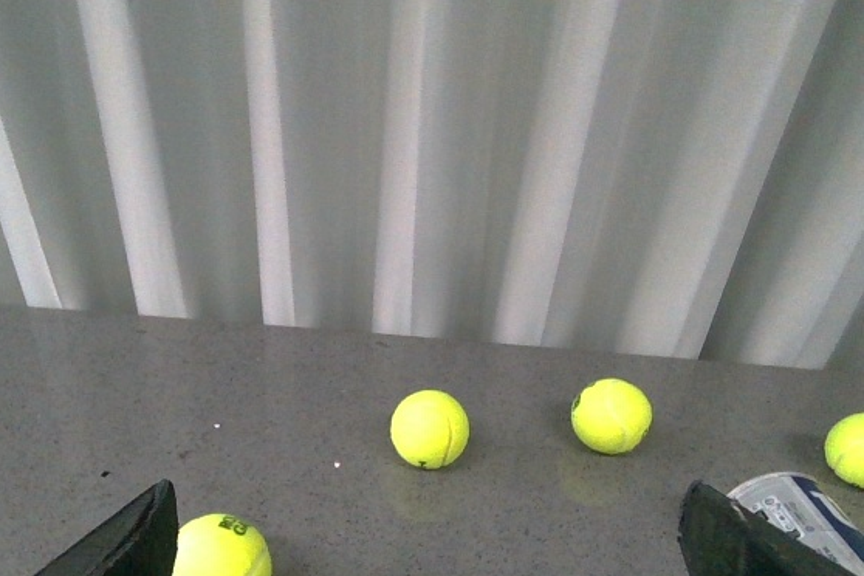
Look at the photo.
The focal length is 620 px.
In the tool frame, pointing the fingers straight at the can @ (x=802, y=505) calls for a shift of 27.3 cm to the right and 19.9 cm down.
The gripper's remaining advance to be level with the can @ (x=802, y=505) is 22.4 cm.
